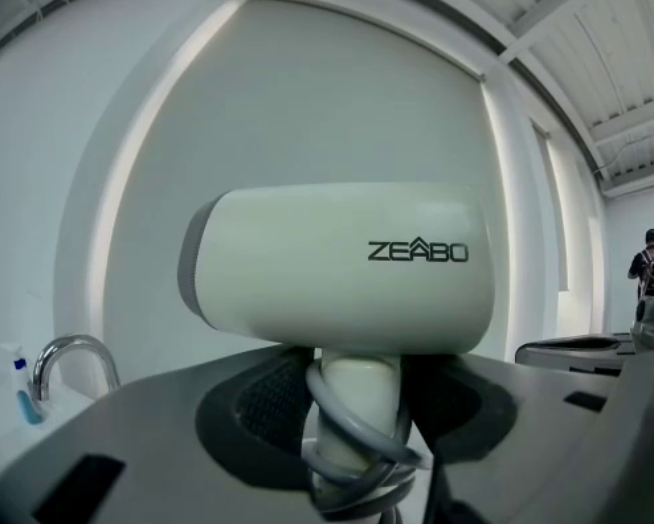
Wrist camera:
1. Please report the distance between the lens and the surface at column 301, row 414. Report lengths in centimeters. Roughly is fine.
It's roughly 8 centimeters from the lens.
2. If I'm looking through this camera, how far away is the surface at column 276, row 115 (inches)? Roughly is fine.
Roughly 20 inches from the viewpoint.
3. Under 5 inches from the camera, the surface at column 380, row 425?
Yes.
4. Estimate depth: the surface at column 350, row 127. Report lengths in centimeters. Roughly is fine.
I'd say 55 centimeters.
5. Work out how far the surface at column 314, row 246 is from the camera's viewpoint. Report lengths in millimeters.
It's about 66 millimeters away.
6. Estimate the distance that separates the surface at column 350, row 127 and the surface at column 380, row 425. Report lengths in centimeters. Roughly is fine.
approx 69 centimeters
